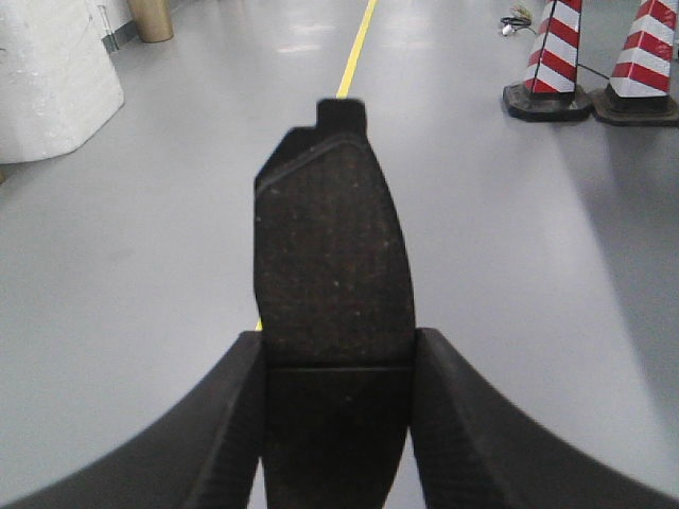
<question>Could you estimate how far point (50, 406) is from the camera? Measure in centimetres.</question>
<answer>Its depth is about 135.7 centimetres.</answer>
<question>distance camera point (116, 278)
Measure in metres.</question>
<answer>Roughly 1.747 metres from the viewpoint.</answer>
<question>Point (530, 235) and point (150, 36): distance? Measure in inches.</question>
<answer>Best guess: 126.5 inches.</answer>
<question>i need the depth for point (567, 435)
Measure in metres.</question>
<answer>It's about 1.214 metres away.</answer>
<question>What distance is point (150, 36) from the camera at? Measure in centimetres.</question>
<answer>Looks like 382.3 centimetres.</answer>
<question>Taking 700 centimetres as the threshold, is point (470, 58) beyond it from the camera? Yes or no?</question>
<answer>no</answer>
